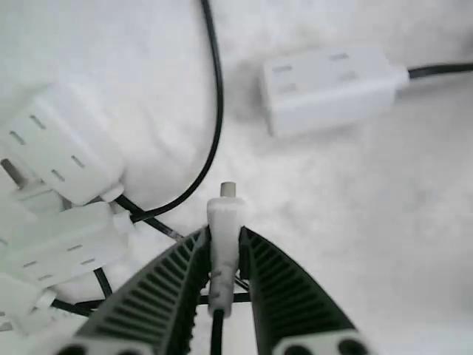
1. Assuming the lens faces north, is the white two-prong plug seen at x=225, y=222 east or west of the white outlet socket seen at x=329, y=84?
West.
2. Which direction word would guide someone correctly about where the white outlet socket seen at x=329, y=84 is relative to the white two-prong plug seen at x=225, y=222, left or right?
Right.
